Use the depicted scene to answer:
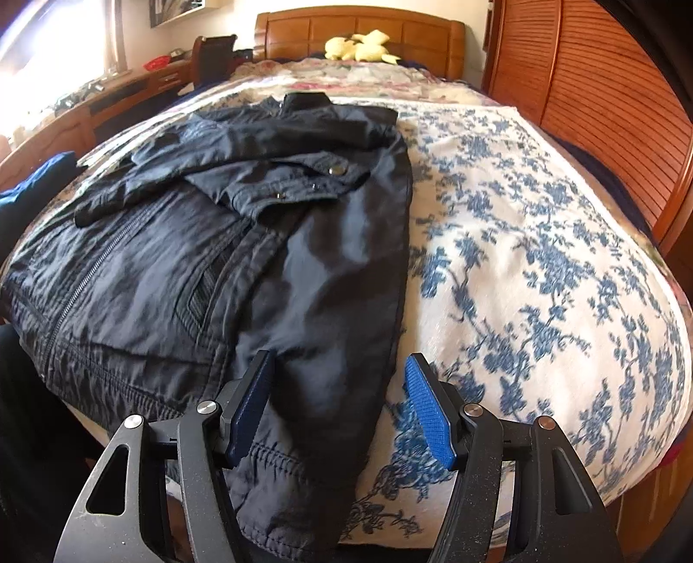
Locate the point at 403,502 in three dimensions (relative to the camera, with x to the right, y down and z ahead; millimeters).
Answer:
(28, 94, 86)

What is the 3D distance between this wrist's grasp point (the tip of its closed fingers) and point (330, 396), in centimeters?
2.2

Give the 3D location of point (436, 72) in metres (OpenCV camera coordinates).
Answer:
(0.643, -1.429, 1.253)

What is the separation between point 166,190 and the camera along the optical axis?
24.1 centimetres

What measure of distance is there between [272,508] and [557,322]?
0.663 feet

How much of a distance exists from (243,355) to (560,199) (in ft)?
1.379

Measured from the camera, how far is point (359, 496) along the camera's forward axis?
9.1 centimetres

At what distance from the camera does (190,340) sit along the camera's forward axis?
0.128 metres

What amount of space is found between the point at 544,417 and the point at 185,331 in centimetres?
17.0

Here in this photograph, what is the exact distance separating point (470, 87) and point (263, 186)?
1.533m

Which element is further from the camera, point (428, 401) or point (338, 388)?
point (338, 388)

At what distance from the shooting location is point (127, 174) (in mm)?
278

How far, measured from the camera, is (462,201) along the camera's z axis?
0.260 m

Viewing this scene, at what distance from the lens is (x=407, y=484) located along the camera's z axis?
9.1 cm

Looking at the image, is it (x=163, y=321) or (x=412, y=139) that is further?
(x=412, y=139)

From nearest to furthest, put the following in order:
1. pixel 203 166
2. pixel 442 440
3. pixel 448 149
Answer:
pixel 442 440 < pixel 203 166 < pixel 448 149

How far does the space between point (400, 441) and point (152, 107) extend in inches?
78.14

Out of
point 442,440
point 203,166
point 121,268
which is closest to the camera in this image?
point 442,440

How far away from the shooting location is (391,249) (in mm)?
174

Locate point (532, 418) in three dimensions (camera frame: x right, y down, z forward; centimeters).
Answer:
(10.2, 6.9, 10.0)

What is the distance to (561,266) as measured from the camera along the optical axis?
0.176 metres

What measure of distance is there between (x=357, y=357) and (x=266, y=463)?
6.7 cm

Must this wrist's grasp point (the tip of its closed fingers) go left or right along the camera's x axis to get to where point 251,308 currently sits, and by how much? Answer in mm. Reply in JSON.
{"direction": "left", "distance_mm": 51}

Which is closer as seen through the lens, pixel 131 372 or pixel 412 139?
pixel 131 372

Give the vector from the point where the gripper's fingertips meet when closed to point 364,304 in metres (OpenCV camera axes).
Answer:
(0.013, -0.027, 0.016)

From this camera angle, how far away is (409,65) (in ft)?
3.734

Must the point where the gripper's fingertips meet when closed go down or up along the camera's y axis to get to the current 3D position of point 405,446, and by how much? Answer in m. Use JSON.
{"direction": "down", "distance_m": 0.036}
